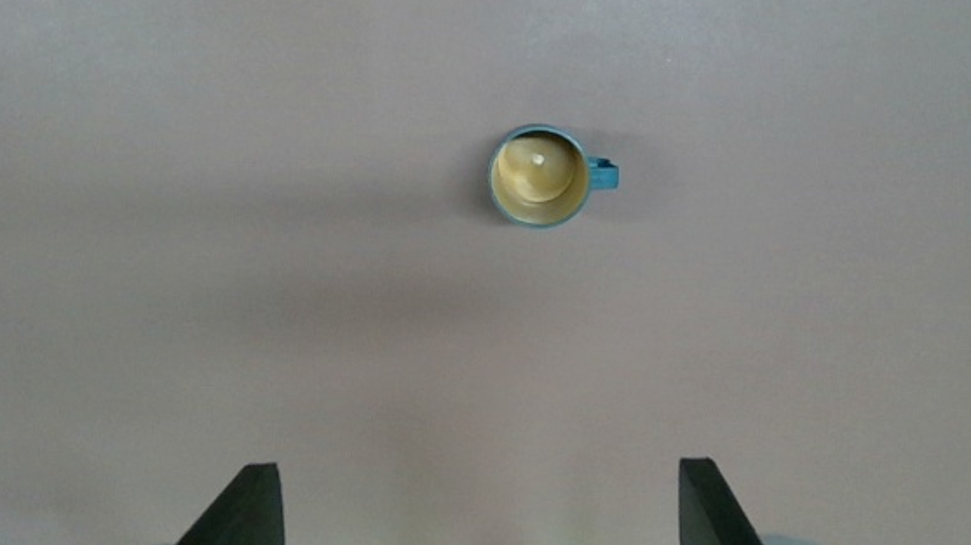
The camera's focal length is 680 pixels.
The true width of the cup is 94 mm.
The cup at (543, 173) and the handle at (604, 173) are 59 mm apart.
